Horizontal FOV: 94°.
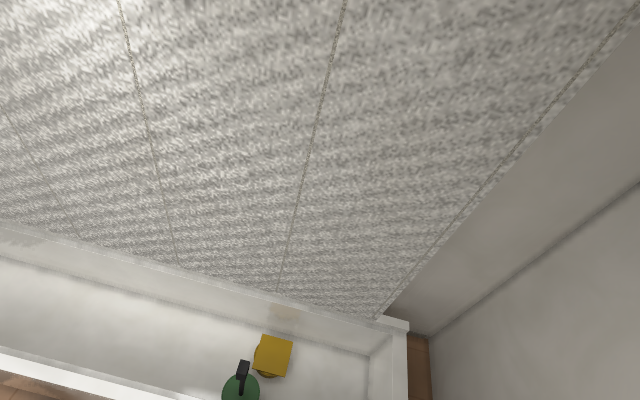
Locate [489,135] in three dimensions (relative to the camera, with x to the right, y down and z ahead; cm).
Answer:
(36.9, -14.0, 65.5)

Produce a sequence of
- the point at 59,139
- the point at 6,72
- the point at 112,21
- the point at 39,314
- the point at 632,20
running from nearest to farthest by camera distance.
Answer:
the point at 632,20 < the point at 112,21 < the point at 6,72 < the point at 59,139 < the point at 39,314

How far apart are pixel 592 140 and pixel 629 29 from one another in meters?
0.658

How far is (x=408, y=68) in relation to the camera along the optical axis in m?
0.590

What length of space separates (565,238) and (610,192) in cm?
27.0

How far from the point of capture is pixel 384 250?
3.256 ft

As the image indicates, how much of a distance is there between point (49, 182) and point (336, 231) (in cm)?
102.7

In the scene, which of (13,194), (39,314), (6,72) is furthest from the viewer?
(39,314)

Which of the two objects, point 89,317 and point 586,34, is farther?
point 89,317

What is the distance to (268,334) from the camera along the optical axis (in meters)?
1.869

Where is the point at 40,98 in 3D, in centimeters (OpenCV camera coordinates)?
(-75.0, -27.2, 80.7)

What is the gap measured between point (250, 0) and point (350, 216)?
0.590 meters

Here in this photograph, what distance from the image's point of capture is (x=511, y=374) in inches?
54.63

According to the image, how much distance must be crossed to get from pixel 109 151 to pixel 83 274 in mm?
1360

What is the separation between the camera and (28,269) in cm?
182.8

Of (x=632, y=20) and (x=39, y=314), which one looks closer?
(x=632, y=20)

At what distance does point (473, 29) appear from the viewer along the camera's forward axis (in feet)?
1.728

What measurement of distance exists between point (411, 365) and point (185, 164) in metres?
1.995

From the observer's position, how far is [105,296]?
5.961ft

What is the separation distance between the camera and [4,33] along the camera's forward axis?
27.31 inches

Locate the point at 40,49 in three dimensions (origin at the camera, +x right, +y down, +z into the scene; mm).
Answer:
(-655, -353, 706)

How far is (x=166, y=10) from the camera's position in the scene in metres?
0.596

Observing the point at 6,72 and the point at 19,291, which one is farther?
the point at 19,291
